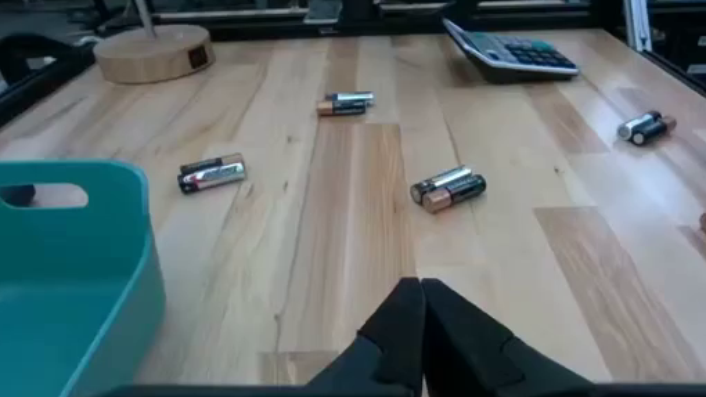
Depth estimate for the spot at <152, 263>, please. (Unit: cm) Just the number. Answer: 22.5
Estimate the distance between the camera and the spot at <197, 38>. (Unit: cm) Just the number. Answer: 59.7
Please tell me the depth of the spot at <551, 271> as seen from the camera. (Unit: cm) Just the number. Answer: 25.9
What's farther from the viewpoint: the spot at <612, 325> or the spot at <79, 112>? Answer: spot at <79, 112>
